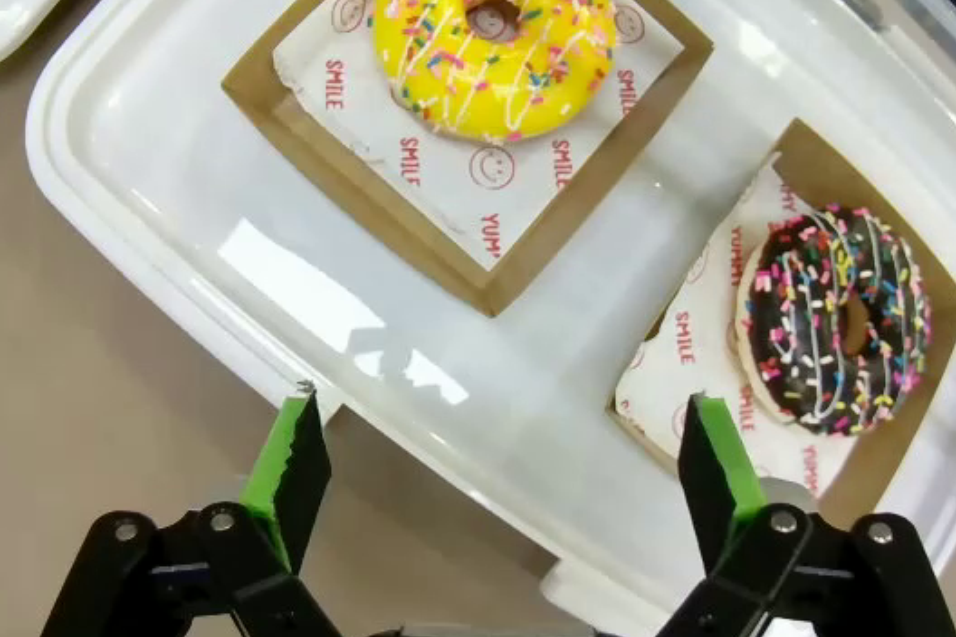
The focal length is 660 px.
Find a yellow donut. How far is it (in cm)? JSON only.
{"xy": [473, 87], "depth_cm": 22.5}
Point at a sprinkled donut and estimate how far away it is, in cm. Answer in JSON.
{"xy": [830, 257], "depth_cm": 22.4}
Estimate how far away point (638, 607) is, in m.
0.21
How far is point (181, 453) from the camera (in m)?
0.23
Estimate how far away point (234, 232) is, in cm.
23.8
